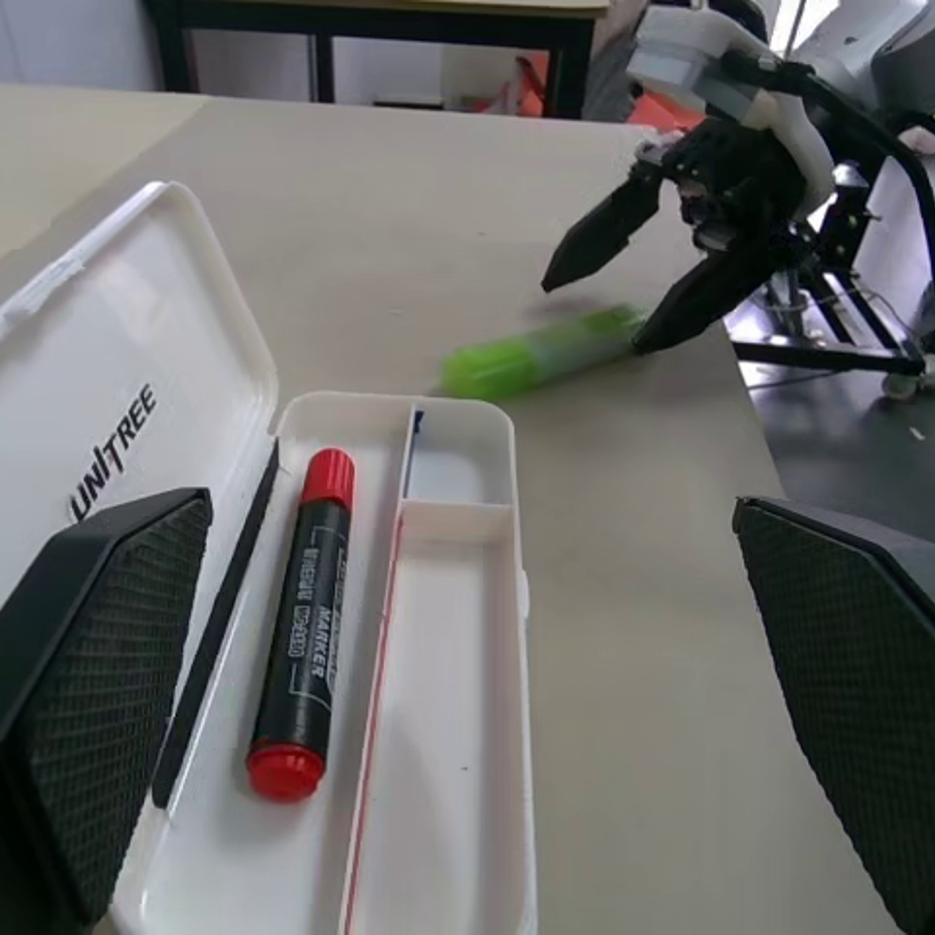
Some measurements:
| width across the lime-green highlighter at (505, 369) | 22 millimeters |
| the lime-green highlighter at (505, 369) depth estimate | 313 millimeters |
